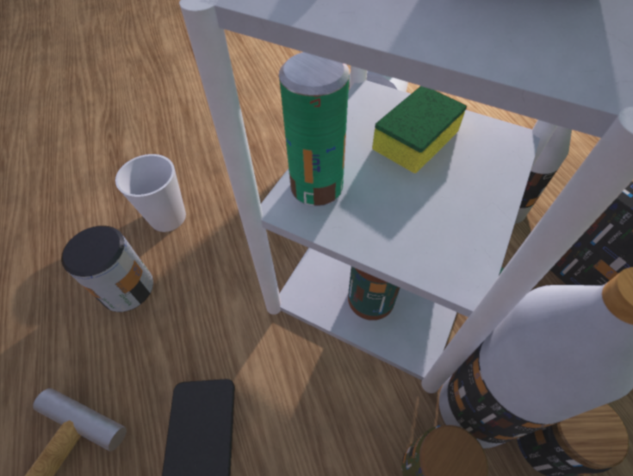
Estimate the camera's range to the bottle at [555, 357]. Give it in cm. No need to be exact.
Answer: 27 cm
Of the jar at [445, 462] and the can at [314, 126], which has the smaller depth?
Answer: the can
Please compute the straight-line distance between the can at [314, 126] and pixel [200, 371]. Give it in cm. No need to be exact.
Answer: 36 cm
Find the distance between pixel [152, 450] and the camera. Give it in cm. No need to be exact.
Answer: 46 cm
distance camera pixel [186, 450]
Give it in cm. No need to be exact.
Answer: 46 cm
